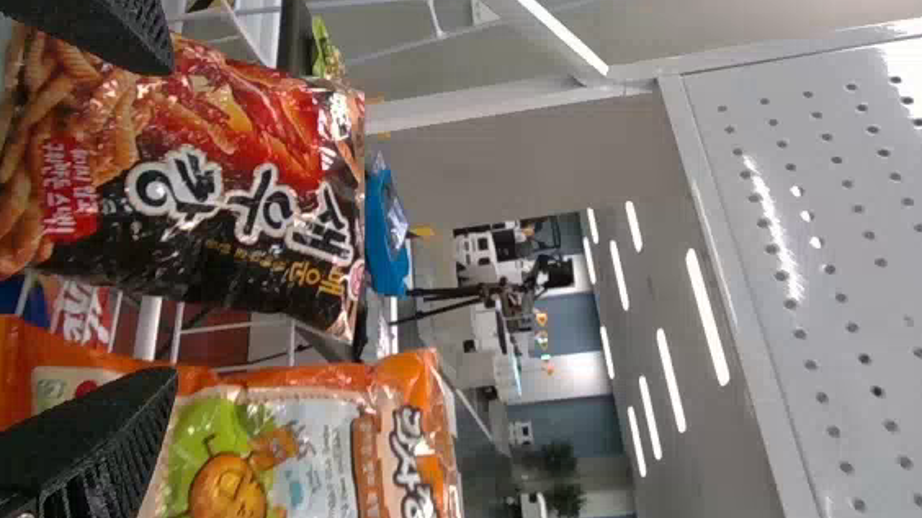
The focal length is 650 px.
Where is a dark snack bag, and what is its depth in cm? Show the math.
Position in the image: (205, 185)
Edges: (149, 293), (182, 38)
Size in pixels = √((182 − 149)² + (293 − 38)²) = 257 px
Physical size ≈ 14.2 cm
Depth = focal length × physical size / size in pixels = 650 × 14.2 / 257 = 35.9 cm
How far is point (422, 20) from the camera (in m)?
1.963
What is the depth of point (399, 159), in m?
2.189
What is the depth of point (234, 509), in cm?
26.3
